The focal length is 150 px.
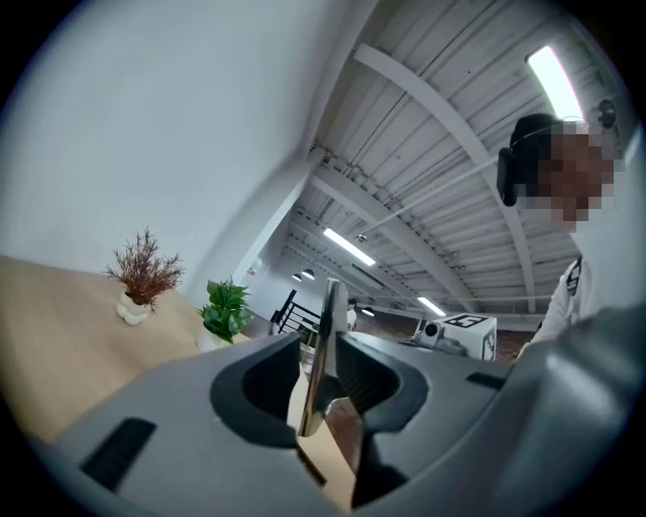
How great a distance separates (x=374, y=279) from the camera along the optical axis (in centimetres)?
421.4

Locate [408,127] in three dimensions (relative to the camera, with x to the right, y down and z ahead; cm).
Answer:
(86.5, -131.0, 112.9)

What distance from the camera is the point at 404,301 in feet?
14.044

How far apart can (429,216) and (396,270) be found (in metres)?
2.203

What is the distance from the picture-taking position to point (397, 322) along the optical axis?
4437 mm

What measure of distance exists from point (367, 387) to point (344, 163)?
230.8 cm

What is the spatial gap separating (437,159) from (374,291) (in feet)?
12.617

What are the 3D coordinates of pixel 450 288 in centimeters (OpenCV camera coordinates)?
(257.7, 60.8, 249.6)

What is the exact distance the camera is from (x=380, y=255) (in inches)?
145.33

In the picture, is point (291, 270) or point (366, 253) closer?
point (366, 253)

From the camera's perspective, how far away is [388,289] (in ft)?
14.158

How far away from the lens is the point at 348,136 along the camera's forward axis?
1.529 m

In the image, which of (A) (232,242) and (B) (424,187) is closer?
(A) (232,242)

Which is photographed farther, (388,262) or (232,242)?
(388,262)

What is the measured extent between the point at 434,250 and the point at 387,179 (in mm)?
1664

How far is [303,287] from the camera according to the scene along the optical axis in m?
4.251

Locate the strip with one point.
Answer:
[328,332]

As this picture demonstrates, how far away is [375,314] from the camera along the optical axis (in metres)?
4.419
